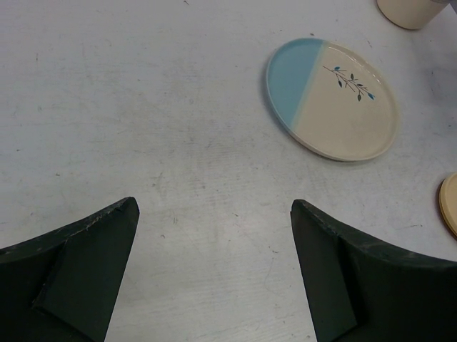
Operator: To bring the beige dial lid located at 448,192 and the gripper together by moving only the gripper, which way should it go in the camera view: left or right?
Options: right | left
Robot: right
Operator: Does the right half of the photo contain less or more of the beige dial lid located at 448,192 than the left half?
Options: more | less
Robot: more
